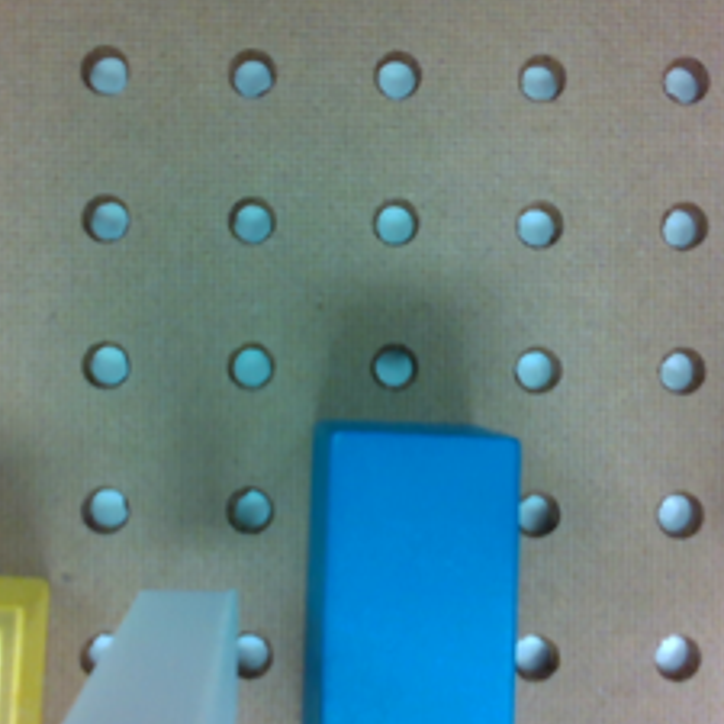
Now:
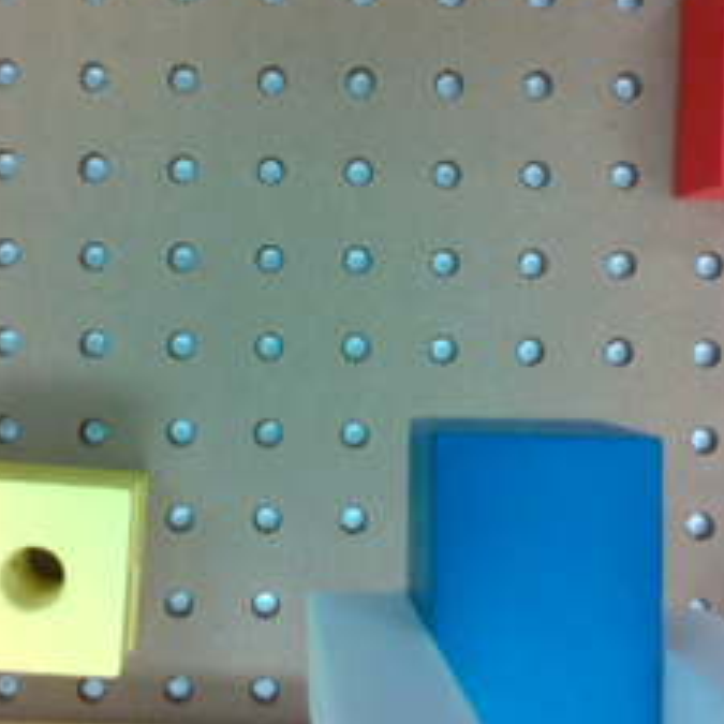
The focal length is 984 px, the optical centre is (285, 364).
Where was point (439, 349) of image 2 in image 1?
[530, 367]
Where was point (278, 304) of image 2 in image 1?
[266, 295]
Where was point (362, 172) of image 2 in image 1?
[401, 78]
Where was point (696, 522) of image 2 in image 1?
out of view
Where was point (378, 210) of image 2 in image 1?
[429, 140]
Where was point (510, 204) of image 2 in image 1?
[645, 128]
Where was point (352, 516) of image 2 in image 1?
hidden
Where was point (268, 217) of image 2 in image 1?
[249, 151]
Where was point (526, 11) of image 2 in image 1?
out of view
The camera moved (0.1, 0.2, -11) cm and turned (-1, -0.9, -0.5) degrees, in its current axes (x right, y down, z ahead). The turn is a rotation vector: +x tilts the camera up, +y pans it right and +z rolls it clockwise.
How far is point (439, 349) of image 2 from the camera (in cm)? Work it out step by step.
In image 1: (530, 367)
Lens distortion: small
Corrected for the turn = (530, 367) rotated by (1, 0.9, 0.5) degrees = (547, 352)
Disparity in x = 547 − 439 = 108 px
Pixels from centre = 547 − 285 = 262 px
Depth = (focal length × move right − pixels from centre × move ahead) / disparity = (984 × 0.1 − 262 × (-11)) / 108 = (98.4 − (-2882)) / 108 = 2980.4 / 108 = 27.6 cm
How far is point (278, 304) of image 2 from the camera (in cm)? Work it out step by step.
In image 1: (266, 295)
Lens distortion: small
Corrected for the turn = (266, 295) rotated by (1, 0.9, 0.5) degrees = (282, 278)
Disparity in y = 278 − 304 = -26 px
Pixels from centre = 278 − 364 = -86 px
Depth = (focal length × move down − pixels from centre × move ahead) / disparity = (984 × 0.2 − (-86) × (-11)) / (-26) = (196.8 − 946) / (-26) = -749.2 / (-26) = 28.8 cm
